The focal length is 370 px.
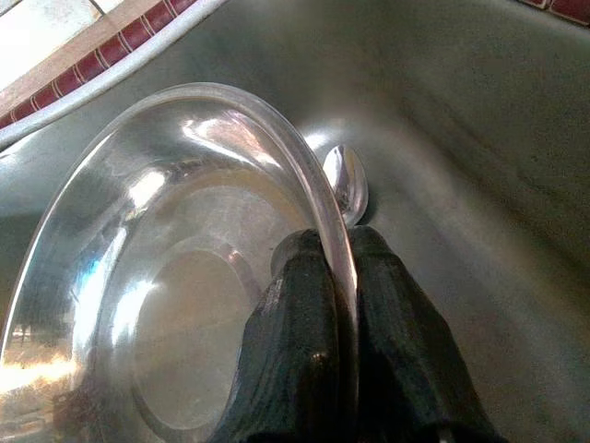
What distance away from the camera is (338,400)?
0.066 meters

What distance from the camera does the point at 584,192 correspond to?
0.463 ft

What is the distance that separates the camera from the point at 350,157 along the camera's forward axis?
285 millimetres

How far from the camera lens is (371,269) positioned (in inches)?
2.81

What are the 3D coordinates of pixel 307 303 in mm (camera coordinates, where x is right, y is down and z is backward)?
(2, 15, -64)

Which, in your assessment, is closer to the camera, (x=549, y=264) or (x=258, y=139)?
(x=258, y=139)

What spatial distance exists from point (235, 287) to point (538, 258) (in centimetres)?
15.6

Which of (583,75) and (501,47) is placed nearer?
(583,75)

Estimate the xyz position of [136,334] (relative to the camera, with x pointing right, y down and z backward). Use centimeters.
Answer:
(-6.9, 5.1, -15.9)

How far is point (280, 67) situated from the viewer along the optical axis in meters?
0.263

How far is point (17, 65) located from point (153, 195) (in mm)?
245

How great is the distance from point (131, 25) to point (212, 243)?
0.639 feet

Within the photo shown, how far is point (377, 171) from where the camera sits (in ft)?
0.914

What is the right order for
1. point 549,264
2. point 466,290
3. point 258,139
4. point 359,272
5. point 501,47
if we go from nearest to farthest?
point 359,272 → point 258,139 → point 501,47 → point 549,264 → point 466,290

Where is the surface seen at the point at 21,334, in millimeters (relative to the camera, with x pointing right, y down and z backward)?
(-124, 53, -165)

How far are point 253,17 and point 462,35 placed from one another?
0.439 ft

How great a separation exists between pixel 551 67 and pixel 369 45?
0.126 meters

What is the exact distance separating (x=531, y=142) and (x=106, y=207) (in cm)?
19.0

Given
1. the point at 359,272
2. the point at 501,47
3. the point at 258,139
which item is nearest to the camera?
the point at 359,272

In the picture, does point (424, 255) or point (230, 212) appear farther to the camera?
point (424, 255)

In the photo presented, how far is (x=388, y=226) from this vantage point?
26.1cm

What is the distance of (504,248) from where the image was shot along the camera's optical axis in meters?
0.204

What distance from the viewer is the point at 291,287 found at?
0.224ft
